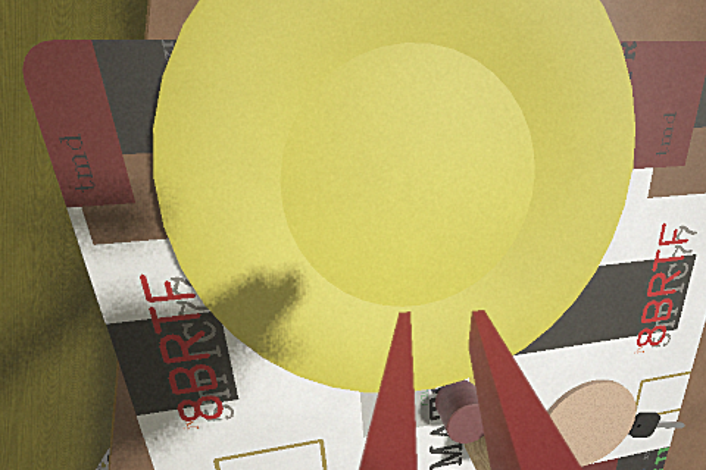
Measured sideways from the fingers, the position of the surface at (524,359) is 0.083 meters to the right.
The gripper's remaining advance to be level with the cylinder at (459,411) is 0.069 meters.
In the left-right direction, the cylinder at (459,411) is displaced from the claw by 0.029 meters to the right.
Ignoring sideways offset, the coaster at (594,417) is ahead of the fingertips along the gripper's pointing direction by 0.107 meters.
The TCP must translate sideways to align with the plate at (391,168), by 0.016 meters to the left.
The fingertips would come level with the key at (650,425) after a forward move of 0.116 meters.
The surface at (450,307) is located 0.133 meters from the end effector's fingertips.
